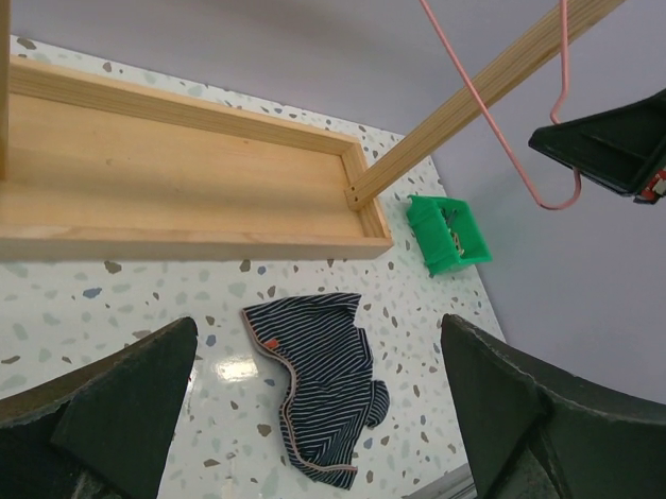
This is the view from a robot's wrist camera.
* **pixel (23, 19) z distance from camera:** 53.5 centimeters.
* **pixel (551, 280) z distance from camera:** 82.0 centimeters.
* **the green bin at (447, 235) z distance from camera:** 79.4 centimeters.
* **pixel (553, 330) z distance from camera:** 81.6 centimeters.
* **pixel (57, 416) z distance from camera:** 7.4 centimeters.
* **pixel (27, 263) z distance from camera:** 44.3 centimeters.
